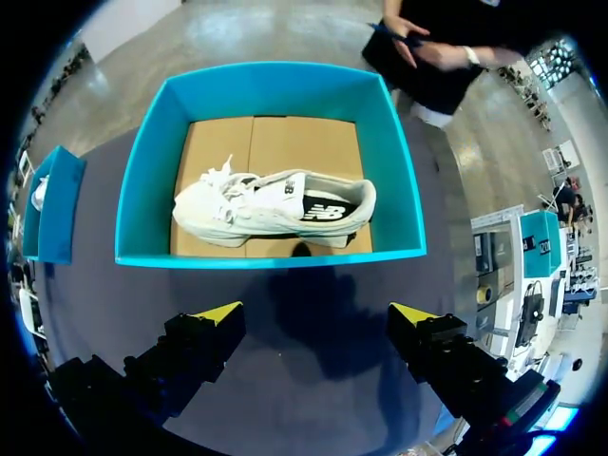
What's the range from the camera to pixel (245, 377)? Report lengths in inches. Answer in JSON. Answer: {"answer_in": 10.6}
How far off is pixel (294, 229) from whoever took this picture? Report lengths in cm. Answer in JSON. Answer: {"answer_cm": 21.6}
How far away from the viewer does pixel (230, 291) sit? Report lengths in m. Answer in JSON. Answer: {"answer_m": 0.290}
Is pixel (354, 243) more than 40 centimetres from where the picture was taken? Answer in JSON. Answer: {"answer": false}
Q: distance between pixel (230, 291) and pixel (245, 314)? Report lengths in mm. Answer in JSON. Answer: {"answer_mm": 45}
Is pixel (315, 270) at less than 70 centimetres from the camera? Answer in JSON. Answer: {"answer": true}
